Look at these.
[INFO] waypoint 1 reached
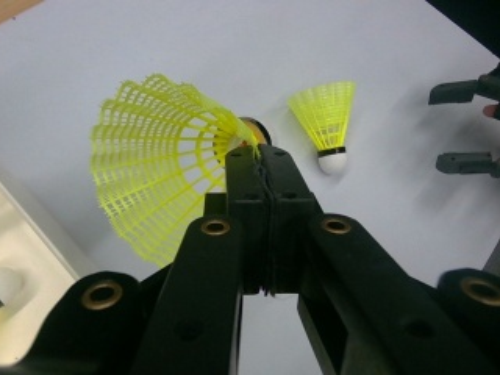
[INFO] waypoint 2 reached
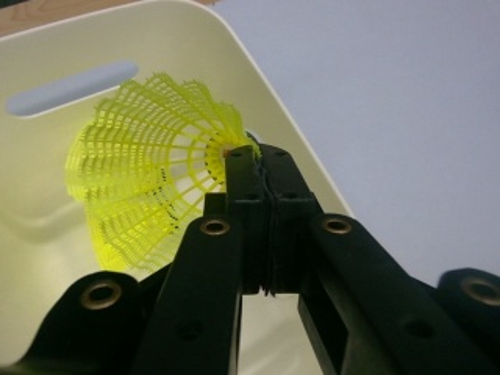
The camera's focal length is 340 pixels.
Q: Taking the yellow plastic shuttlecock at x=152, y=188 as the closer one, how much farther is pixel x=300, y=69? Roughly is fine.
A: The gap is 21 cm.
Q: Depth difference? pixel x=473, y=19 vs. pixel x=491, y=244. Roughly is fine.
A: That's about 11 cm.
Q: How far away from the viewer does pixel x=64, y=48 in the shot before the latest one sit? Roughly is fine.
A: Around 32 cm.
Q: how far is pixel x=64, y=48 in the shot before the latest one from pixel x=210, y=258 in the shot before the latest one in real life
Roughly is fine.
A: roughly 34 cm
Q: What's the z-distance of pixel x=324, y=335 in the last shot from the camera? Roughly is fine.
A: About 7 cm from the camera.
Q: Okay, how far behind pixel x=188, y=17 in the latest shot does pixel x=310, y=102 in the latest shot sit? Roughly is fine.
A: Estimated 17 cm.
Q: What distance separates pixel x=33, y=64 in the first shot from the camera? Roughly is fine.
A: I'd say 31 cm.
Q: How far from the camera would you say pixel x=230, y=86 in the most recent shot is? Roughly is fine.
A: I'd estimate 21 cm.
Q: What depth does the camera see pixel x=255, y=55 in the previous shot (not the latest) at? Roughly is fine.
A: The depth is 37 cm.
